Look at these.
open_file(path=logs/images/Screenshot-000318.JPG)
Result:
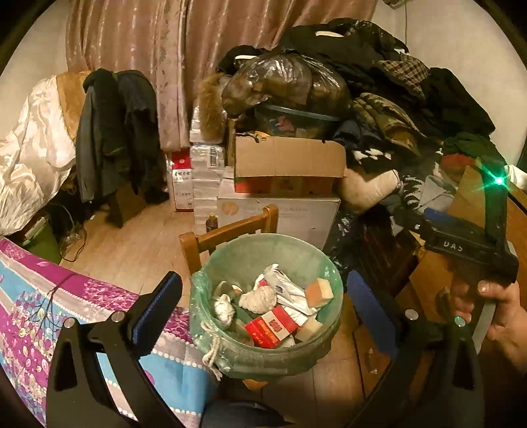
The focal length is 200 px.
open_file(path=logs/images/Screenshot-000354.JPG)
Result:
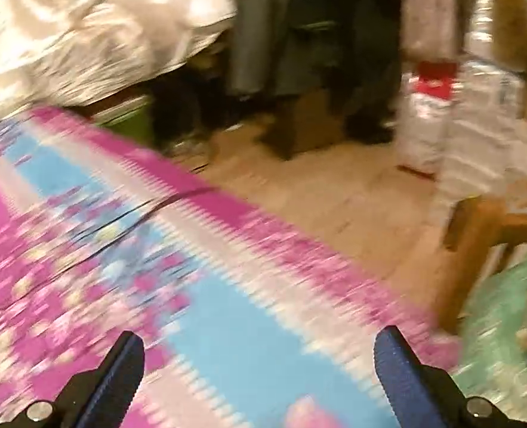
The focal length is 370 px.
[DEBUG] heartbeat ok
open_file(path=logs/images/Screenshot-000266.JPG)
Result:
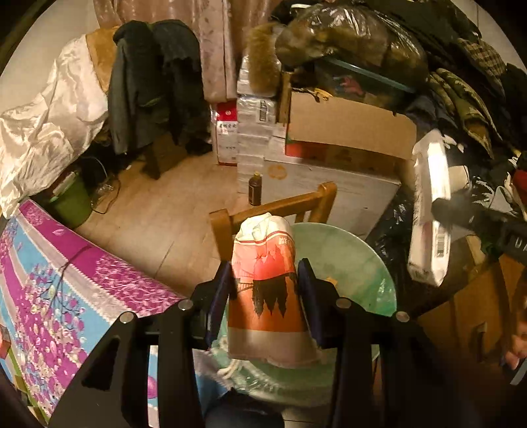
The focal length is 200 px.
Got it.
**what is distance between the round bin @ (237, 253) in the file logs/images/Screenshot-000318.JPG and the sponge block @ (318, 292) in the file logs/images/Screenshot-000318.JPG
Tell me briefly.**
174 millimetres or so.

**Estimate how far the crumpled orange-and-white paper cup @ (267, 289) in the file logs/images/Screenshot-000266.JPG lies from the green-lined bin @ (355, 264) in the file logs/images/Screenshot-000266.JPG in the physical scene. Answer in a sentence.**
The distance is about 270 millimetres.

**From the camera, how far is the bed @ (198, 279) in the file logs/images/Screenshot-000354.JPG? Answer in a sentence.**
Its depth is about 296 millimetres.

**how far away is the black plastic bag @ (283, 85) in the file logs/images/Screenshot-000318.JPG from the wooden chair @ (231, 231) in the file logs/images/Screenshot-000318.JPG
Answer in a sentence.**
I get 424 millimetres.

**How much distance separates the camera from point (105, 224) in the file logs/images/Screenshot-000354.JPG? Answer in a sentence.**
It's 362 millimetres away.

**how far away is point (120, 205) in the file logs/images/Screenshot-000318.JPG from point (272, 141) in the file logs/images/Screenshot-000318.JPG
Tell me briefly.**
Estimated: 1159 millimetres.

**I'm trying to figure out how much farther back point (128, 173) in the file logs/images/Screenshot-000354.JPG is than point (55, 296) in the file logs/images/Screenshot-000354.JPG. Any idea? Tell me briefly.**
Approximately 143 millimetres.

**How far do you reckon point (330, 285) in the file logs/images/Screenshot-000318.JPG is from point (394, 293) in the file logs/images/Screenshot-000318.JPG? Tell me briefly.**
Around 460 millimetres.

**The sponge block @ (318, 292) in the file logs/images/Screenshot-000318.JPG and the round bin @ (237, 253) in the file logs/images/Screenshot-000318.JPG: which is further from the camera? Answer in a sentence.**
The round bin is further away.

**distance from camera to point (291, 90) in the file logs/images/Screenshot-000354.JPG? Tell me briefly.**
About 1141 millimetres.

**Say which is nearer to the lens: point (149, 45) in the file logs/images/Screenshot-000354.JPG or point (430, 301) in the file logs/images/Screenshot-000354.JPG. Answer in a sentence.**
Point (430, 301) in the file logs/images/Screenshot-000354.JPG is closer.

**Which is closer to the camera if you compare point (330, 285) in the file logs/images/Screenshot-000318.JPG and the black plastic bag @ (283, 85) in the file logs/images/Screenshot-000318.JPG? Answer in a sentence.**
Point (330, 285) in the file logs/images/Screenshot-000318.JPG is closest.

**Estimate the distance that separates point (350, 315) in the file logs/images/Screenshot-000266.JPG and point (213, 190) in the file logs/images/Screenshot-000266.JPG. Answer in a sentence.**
That's roughly 1165 millimetres.

